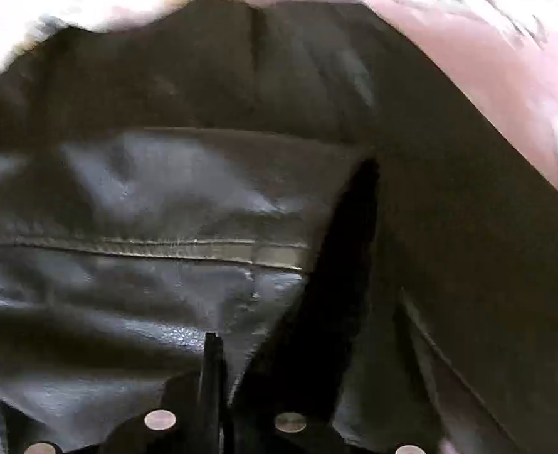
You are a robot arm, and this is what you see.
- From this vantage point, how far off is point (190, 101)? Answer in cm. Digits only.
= 27.8
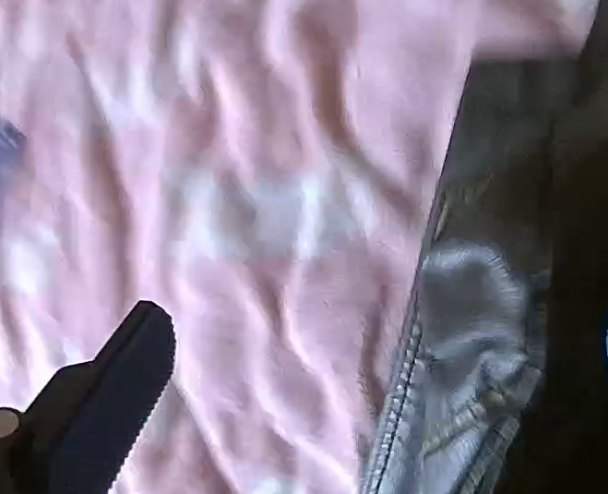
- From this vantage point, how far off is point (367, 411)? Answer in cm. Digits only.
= 29.0
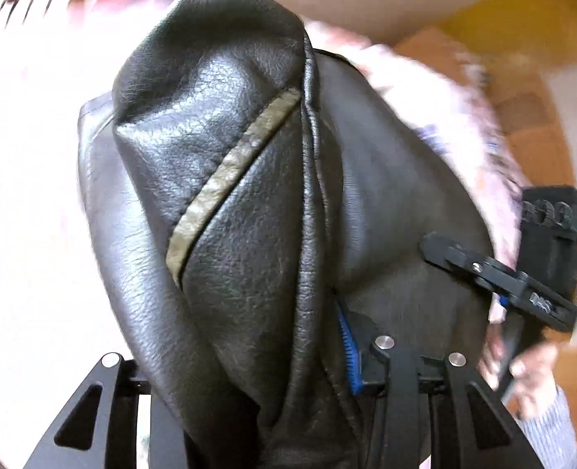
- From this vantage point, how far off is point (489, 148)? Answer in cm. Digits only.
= 85.4
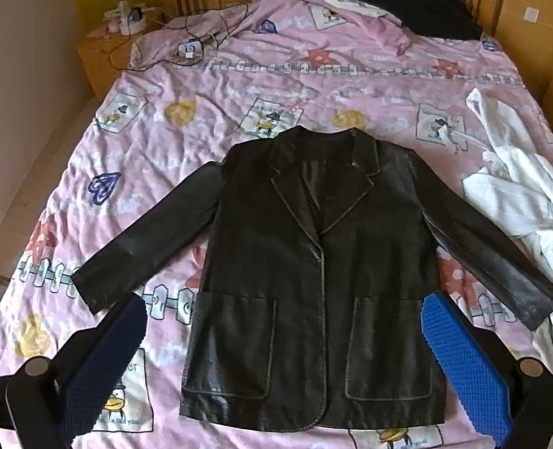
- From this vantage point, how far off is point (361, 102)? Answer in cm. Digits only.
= 106.3
